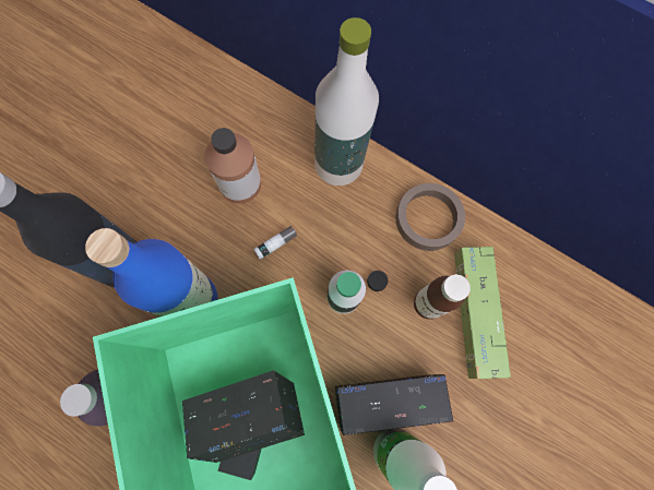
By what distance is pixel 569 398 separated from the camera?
2.187 feet

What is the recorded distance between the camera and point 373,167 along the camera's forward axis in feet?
2.450

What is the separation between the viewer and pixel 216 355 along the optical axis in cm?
66.3

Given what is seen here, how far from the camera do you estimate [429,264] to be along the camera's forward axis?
2.327 feet

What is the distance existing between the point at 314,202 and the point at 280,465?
37.1cm

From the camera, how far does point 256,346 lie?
668 mm

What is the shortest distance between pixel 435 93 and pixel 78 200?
0.656 metres

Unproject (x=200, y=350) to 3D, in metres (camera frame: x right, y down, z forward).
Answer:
(-0.177, 0.148, 0.664)

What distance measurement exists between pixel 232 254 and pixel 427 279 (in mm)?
290

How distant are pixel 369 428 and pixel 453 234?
0.296 meters

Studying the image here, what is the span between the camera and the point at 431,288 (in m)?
0.597

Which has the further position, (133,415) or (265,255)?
(265,255)

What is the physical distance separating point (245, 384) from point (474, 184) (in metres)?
0.761

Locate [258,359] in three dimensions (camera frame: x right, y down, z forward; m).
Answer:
(-0.096, 0.159, 0.664)

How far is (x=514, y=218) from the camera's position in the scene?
1.124 m

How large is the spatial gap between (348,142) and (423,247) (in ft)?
0.662

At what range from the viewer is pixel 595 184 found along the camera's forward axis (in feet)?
2.835

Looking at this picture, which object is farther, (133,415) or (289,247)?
(289,247)

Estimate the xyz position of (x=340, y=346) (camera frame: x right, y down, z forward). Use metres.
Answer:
(0.018, 0.143, 0.675)

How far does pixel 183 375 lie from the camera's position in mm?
655
